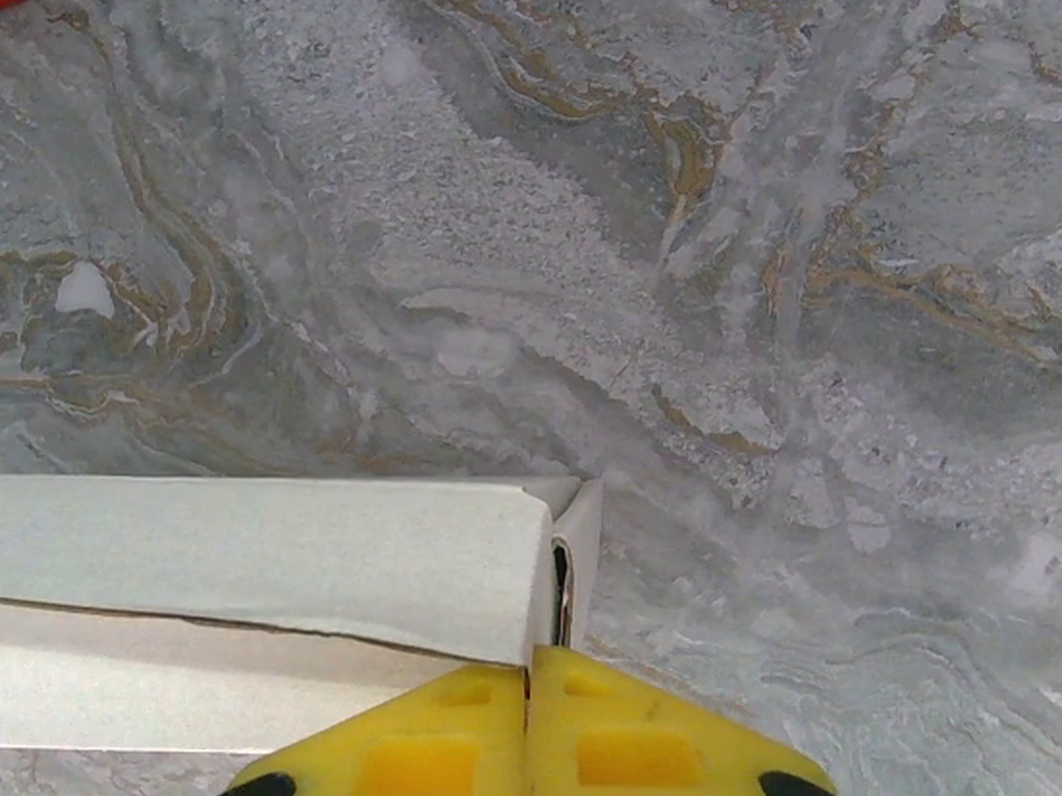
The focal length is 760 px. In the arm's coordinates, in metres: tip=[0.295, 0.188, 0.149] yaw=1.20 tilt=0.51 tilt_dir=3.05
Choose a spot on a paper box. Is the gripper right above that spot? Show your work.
Paper box: at (93, 613)
Spot straight below the gripper: (593, 545)
Error right in the image ≈ -0.055 m
Error up in the image ≈ 0.010 m (measured in the arm's xy plane; from this camera angle, the point appears below the landing spot)
Image right, in the arm's axes = (cos(yaw), sin(yaw)) = (cos(1.20), sin(1.20)) = (0.362, 0.932)
Image up, in the arm's axes = (-sin(yaw), cos(yaw)) = (-0.932, 0.362)
Move = error right · image right + error up · image up = -0.055 · (0.362, 0.932) + 0.010 · (-0.932, 0.362) = (-0.029, -0.048) m
New position = tip + move = (0.295, 0.188) + (-0.029, -0.048) = (0.266, 0.140) m
Length of the move = √((-0.029)² + (-0.048)²) = 0.056 m
Lined up (within 0.02 m)? 0.056 ≥ 0.02, so no
